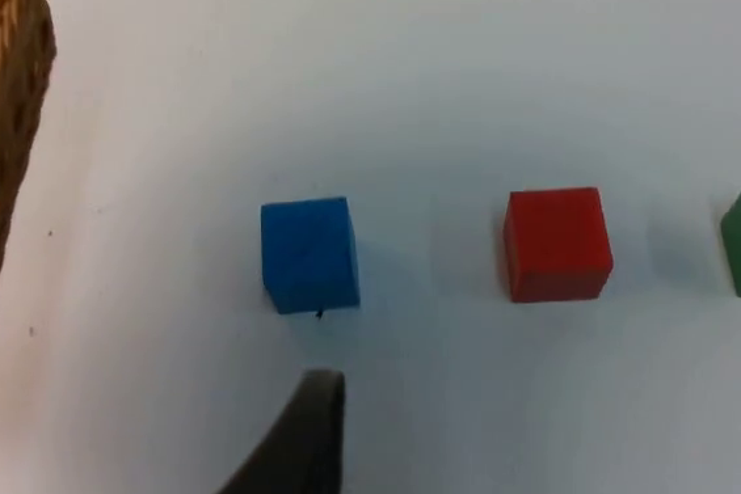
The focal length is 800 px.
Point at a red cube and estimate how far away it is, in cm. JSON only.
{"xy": [558, 250], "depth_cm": 40.7}
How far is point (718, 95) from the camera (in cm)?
50.6
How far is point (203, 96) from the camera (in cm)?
53.5
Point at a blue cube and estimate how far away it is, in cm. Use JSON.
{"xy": [311, 275], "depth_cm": 40.8}
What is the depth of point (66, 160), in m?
0.516
